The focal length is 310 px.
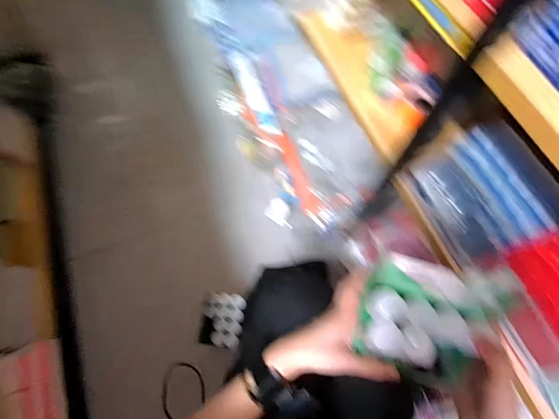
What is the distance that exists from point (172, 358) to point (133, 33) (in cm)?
198.0

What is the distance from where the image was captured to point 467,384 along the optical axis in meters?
0.332

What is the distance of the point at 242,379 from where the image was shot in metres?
0.353

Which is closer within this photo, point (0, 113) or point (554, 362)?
point (554, 362)

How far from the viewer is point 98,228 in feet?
3.351

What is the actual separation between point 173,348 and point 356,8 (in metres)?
1.105

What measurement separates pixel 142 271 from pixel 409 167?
2.913 ft

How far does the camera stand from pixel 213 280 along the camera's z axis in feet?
4.030

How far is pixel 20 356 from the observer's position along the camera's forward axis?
2.119 ft

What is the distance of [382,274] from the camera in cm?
32.6

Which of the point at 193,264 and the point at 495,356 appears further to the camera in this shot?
the point at 193,264

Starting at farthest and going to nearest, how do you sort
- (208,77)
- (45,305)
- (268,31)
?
(208,77)
(268,31)
(45,305)

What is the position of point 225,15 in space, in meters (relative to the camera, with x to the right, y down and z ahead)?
(-0.200, -0.722, 1.155)

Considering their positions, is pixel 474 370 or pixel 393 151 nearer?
pixel 474 370

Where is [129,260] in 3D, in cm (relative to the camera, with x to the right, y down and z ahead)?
(-49.7, 16.9, 103.1)

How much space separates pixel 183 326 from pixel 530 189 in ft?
3.426

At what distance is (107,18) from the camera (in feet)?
6.116

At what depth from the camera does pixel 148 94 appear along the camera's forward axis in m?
2.150

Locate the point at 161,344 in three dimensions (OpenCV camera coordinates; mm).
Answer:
(-384, 438, 1008)

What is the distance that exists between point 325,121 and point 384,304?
22.84 inches

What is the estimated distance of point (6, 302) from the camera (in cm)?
67.4

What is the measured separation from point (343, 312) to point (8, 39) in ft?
4.527

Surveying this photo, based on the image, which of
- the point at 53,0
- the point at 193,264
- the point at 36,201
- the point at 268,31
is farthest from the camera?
the point at 53,0
